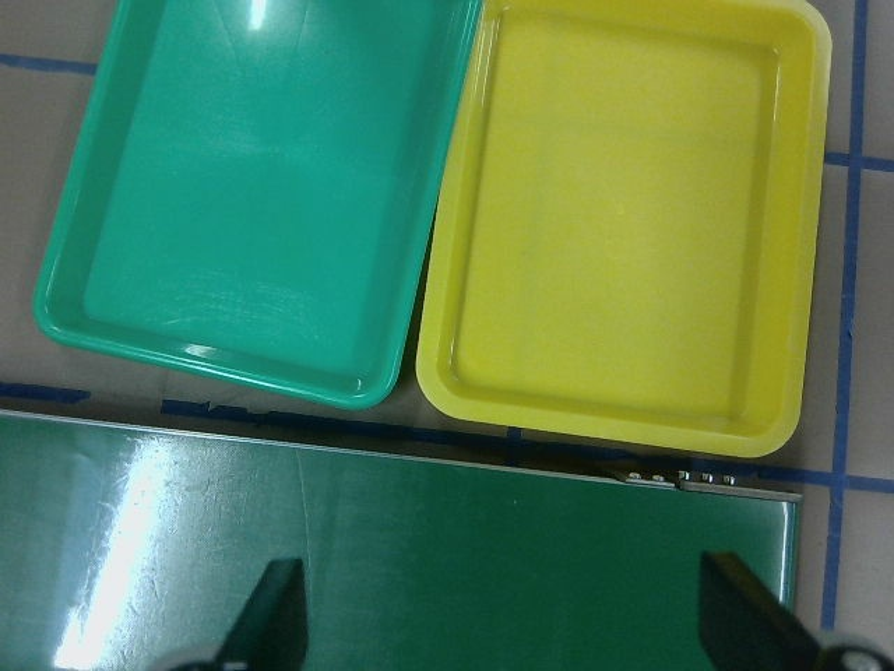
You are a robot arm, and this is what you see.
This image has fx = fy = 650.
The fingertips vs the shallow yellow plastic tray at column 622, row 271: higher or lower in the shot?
Lower.

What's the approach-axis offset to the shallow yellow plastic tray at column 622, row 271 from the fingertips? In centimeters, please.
31.7cm.

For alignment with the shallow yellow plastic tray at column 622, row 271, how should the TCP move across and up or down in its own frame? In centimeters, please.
Right by 11.1cm, then up by 6.9cm.

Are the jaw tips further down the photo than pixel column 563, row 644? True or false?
False.

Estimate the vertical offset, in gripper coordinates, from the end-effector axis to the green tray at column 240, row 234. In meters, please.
Up by 0.096m.

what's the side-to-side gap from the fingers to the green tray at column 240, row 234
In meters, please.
Left by 0.161m.

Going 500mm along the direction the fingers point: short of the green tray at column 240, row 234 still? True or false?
False.

